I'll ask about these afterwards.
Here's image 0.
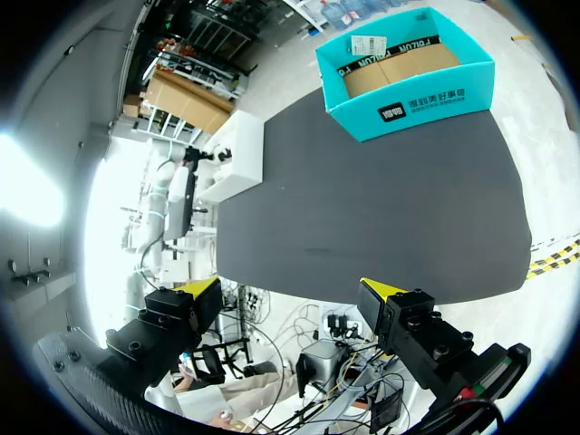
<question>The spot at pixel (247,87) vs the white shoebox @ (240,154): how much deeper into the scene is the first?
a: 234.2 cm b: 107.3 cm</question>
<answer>a</answer>
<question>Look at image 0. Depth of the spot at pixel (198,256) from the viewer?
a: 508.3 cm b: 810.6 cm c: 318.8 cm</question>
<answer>c</answer>
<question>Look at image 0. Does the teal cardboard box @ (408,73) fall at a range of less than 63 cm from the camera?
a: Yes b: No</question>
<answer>a</answer>
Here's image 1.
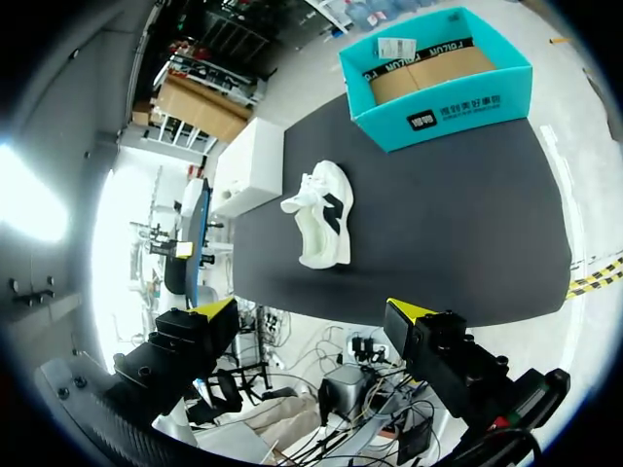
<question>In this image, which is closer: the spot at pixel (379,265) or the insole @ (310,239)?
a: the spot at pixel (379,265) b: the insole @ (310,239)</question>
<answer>a</answer>
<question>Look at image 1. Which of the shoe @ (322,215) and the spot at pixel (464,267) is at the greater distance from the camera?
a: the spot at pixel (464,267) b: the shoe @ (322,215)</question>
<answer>b</answer>
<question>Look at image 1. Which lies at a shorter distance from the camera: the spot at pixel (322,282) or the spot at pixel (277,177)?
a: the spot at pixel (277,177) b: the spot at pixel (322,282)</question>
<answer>b</answer>
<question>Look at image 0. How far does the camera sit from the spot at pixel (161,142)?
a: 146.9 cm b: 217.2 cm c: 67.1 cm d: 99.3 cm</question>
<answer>c</answer>
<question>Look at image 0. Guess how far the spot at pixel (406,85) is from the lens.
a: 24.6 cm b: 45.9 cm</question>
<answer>a</answer>
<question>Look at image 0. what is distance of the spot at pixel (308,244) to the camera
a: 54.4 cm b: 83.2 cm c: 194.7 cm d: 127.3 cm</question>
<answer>a</answer>
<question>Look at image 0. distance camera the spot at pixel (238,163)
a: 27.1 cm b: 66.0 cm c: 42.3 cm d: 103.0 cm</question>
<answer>b</answer>
